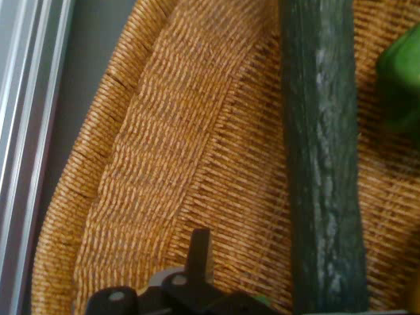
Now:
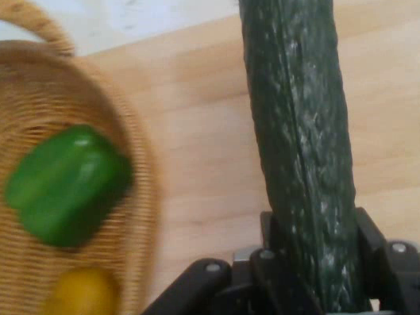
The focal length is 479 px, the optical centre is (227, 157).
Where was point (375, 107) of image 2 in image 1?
out of view
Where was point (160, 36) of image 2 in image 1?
out of view
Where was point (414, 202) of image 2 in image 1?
out of view
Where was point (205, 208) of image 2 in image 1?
out of view
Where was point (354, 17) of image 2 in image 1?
out of view
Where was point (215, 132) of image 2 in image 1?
out of view
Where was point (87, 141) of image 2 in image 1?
out of view
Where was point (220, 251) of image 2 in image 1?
out of view
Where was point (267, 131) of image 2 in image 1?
moved
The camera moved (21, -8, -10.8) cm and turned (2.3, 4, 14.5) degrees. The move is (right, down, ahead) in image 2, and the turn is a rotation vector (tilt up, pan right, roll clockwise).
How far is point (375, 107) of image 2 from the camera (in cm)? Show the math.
Same point in image 1: out of view, so can't triangulate
Estimated depth ≈ 34.6 cm
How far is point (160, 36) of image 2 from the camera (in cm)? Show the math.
Same point in image 1: out of view, so can't triangulate
Estimated depth ≈ 39.8 cm
